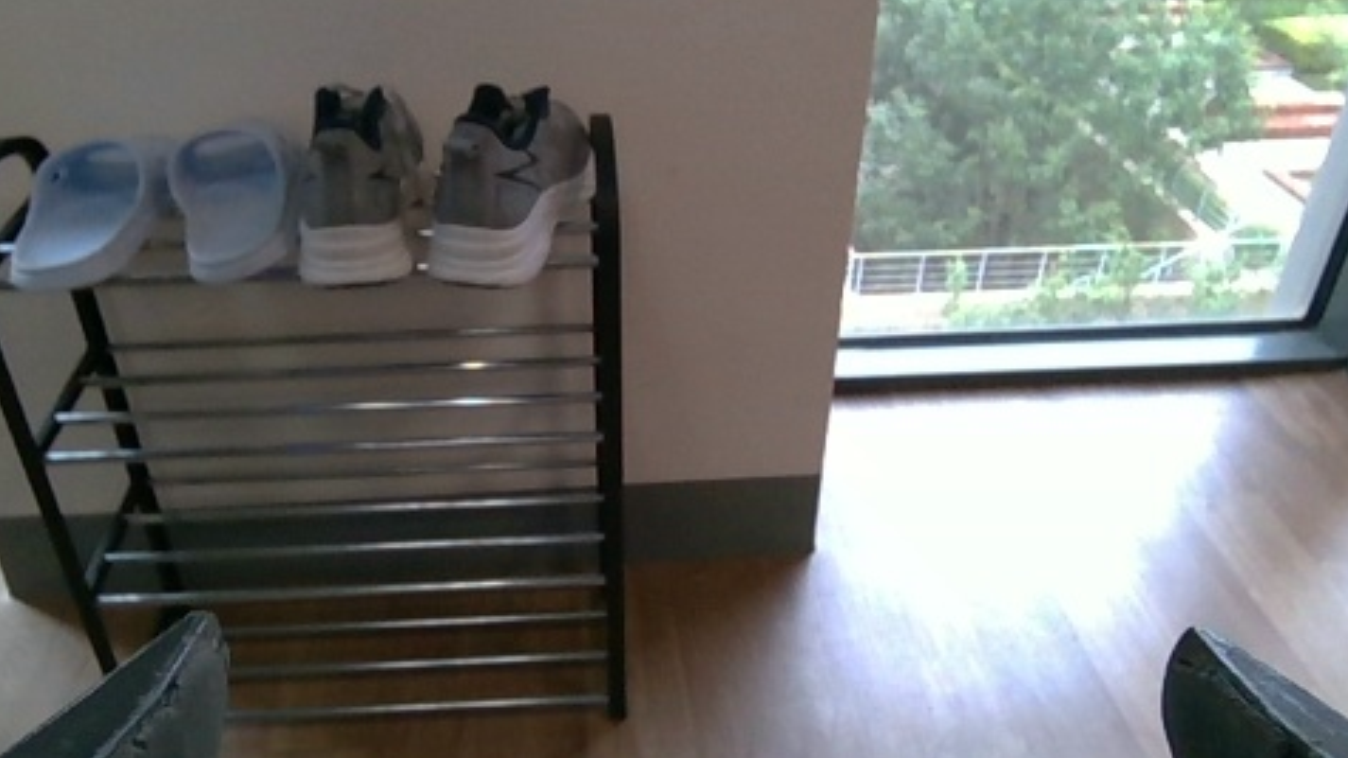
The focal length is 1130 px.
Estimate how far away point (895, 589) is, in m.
1.222
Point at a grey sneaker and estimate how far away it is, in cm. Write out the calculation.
Pixel: (520, 149)
Endpoints: (504, 285), (525, 96)
Apparent size = √((525 − 504)² + (285 − 96)²) = 190 px
Real size ≈ 14.3 cm
Depth = focal length × real size ÷ apparent size = 1130 × 14.3 ÷ 190 = 85.0 cm
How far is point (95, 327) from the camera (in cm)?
100.9
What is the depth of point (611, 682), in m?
1.070
